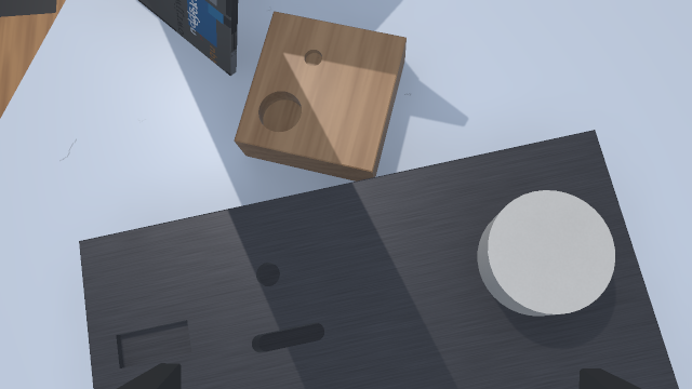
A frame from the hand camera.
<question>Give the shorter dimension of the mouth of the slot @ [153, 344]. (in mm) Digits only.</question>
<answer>13</answer>
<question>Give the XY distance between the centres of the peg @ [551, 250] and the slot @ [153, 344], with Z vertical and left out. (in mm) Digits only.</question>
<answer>150</answer>
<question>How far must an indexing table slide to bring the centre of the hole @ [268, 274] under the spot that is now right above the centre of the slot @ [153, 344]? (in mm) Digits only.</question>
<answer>51</answer>
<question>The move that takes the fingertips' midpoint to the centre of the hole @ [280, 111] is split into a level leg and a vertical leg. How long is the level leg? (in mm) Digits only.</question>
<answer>118</answer>
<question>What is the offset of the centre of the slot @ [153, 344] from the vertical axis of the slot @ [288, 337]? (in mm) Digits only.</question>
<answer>52</answer>
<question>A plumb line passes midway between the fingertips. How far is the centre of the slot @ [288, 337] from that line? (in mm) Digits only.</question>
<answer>37</answer>
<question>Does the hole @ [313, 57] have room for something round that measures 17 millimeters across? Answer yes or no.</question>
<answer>no</answer>
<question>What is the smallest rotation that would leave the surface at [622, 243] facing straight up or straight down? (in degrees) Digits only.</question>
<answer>0</answer>
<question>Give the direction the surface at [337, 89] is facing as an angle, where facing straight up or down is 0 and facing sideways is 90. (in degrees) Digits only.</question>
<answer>0</answer>
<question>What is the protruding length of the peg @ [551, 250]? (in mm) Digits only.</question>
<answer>24</answer>
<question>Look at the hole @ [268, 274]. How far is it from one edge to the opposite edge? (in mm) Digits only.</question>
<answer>9</answer>
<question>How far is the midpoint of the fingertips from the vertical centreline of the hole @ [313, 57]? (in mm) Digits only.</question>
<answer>138</answer>
